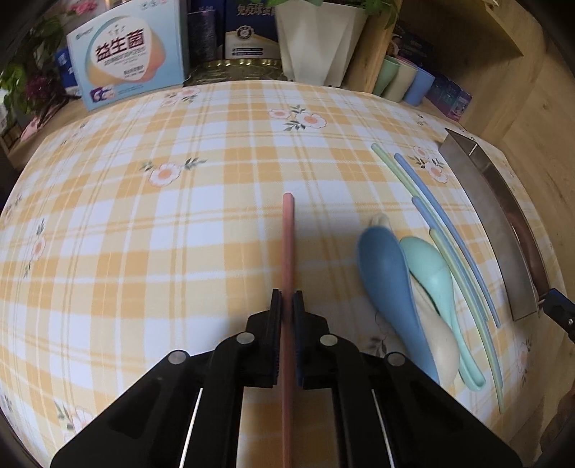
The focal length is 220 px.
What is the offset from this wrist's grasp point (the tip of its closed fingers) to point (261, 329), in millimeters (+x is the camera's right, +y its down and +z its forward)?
(-10, 2, -46)

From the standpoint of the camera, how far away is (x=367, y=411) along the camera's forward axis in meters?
0.043

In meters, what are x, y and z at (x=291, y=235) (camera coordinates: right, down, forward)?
(0.004, -0.003, 0.151)

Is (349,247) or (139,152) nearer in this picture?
(349,247)

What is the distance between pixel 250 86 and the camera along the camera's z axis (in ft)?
0.920

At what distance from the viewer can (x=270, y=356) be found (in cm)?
7.0

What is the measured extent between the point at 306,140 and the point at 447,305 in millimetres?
201

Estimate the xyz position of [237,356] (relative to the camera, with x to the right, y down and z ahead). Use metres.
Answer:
(-0.016, 0.040, 0.066)

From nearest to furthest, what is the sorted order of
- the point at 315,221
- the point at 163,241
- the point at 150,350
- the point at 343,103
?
the point at 150,350 → the point at 163,241 → the point at 315,221 → the point at 343,103

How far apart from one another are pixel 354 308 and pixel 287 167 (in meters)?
0.129

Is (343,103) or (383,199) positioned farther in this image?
(343,103)

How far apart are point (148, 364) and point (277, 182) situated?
164 millimetres

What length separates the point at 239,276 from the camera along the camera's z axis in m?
0.135

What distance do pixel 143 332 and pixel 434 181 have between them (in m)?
0.316

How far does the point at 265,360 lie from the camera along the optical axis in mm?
68

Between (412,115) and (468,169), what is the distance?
0.179 metres

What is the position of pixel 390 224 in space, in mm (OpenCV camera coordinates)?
(88, -12, 171)

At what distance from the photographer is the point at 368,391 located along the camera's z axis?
4.9 cm

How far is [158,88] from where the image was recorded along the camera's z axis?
1.069ft

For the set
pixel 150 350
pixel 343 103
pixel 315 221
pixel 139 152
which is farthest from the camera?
pixel 343 103

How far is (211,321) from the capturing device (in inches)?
4.67

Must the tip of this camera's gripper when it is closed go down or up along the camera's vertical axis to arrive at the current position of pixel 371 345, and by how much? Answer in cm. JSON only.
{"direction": "down", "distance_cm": 3.2}

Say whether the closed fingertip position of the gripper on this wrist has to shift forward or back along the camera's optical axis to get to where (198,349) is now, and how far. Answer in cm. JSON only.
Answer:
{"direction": "back", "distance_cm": 2.2}

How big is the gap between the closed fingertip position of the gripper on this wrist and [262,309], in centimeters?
1.6

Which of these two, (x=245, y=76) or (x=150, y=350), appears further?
(x=245, y=76)

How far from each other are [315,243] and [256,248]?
4.1 centimetres

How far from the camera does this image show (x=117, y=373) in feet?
0.292
